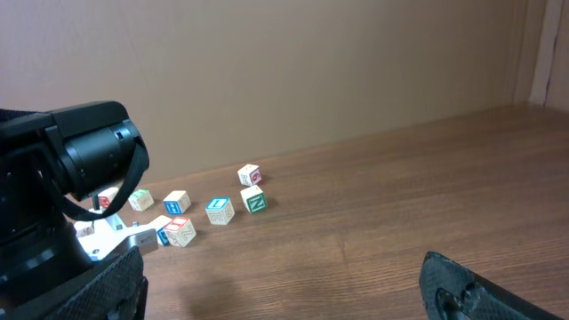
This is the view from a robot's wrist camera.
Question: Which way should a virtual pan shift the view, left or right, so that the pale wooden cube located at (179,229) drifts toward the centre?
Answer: Left

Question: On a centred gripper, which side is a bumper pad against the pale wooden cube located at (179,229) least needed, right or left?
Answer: Right

